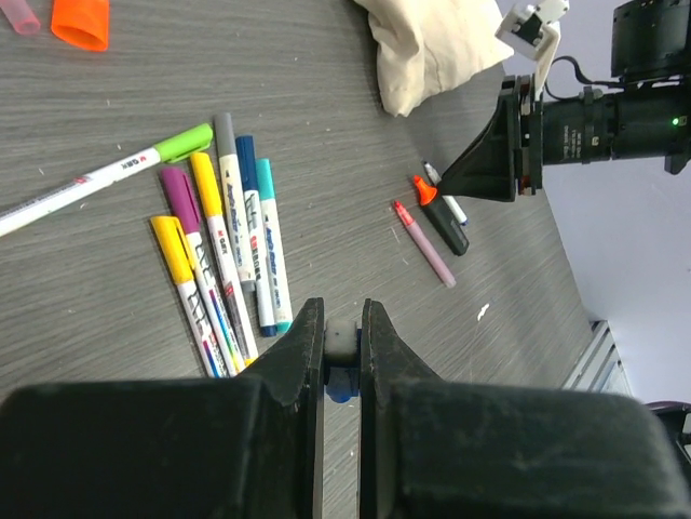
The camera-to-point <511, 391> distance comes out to 1.4 inches.
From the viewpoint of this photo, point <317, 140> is 13.9 inches away.
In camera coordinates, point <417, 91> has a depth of 15.7 inches.
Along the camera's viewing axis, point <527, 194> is 15.4 inches out.
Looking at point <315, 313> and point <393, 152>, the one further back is point <393, 152>.
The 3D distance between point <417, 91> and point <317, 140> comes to 4.6 inches.
